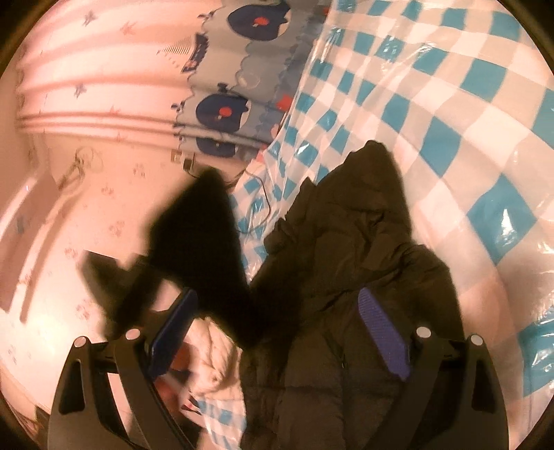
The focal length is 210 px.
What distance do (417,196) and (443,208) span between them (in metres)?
0.043

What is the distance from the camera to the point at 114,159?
105.3 centimetres

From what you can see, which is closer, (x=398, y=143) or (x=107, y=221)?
(x=398, y=143)

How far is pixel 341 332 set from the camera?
0.726ft

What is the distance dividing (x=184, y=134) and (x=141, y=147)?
414 mm

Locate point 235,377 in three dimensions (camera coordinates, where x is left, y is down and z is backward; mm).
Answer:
(130, 440, -538)

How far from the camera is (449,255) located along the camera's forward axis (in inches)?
5.81

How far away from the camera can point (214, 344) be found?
0.609m

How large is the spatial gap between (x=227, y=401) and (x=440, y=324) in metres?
0.666

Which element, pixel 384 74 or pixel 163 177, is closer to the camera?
pixel 384 74

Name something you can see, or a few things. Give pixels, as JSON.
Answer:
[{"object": "checked bed cover", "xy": [450, 114]}]

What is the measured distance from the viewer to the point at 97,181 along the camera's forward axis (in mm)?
1073

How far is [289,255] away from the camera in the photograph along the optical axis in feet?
1.672

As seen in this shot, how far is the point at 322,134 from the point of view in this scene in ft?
1.544

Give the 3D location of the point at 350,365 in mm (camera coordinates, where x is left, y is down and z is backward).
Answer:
(-77, 142, -189)

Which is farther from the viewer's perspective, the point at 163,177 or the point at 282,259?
the point at 163,177

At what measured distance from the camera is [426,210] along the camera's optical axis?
187 millimetres

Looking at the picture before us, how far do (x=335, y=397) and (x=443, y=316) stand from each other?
0.474 feet
